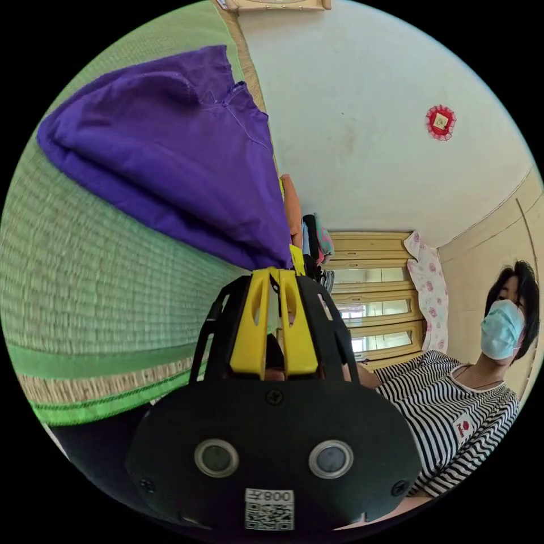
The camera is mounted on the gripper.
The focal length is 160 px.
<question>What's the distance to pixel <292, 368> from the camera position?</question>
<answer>0.06 m</answer>
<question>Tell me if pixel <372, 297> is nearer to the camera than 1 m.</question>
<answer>no</answer>
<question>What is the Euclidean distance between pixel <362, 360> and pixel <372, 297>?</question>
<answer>0.68 m</answer>
